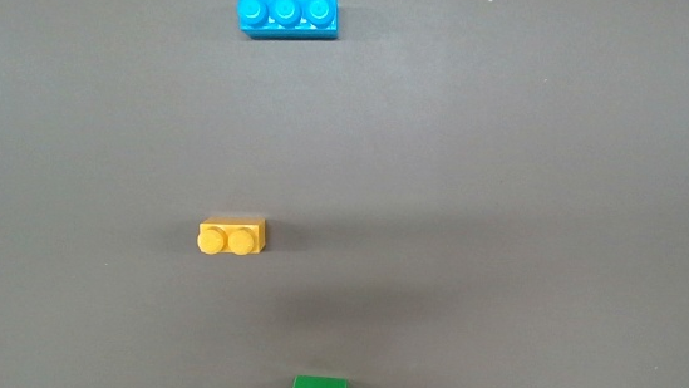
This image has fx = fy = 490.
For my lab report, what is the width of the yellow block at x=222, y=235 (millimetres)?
39
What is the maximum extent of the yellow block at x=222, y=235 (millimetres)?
67
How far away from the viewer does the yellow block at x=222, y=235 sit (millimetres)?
501
